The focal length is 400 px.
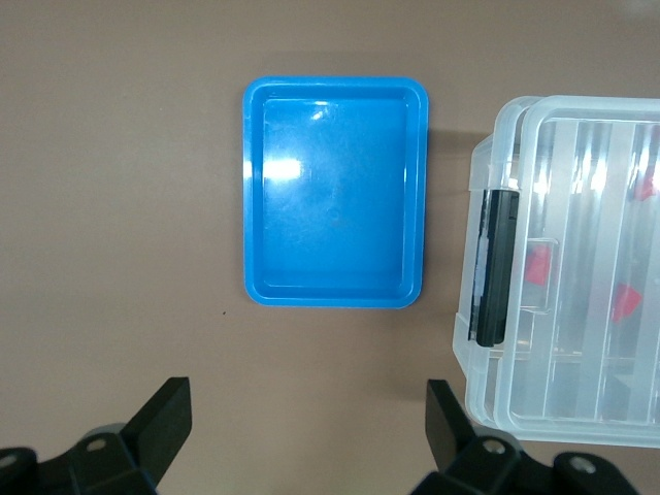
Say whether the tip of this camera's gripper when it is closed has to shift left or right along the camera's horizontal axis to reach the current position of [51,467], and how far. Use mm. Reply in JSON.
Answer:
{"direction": "left", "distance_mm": 64}

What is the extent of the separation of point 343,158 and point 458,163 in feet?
0.57

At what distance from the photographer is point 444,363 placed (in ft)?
2.10

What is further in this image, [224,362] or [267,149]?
[224,362]

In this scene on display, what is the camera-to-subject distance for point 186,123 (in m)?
0.60

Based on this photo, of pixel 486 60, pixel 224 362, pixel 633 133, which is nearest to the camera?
pixel 633 133

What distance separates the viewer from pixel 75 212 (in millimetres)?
618

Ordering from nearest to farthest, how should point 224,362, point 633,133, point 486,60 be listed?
1. point 633,133
2. point 486,60
3. point 224,362

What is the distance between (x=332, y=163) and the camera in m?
0.60

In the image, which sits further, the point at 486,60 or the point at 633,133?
the point at 486,60

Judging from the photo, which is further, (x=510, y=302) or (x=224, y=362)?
(x=224, y=362)

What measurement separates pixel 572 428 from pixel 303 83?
56.1cm

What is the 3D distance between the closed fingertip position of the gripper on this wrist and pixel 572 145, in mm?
423

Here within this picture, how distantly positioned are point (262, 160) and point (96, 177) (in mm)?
260

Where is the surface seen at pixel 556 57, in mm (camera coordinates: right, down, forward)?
(328, -286, 582)

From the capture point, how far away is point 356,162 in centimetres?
60.3

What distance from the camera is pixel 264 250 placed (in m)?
0.62

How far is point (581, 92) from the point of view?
23.12 inches

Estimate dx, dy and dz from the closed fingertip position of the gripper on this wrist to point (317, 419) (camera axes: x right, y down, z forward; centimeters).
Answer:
(-1.6, 21.3, 49.1)

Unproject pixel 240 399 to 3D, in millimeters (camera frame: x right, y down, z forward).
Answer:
(-151, 242, 653)

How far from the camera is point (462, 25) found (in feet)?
1.90

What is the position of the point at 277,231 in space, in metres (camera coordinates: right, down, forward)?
(-0.085, -0.031, 0.617)

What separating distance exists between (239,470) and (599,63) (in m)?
0.85

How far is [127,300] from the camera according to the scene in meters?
0.63

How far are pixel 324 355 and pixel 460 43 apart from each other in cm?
51.5

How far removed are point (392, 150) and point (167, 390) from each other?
524 millimetres

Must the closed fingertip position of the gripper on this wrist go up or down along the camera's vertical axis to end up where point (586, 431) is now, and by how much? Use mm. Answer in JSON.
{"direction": "down", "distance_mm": 147}
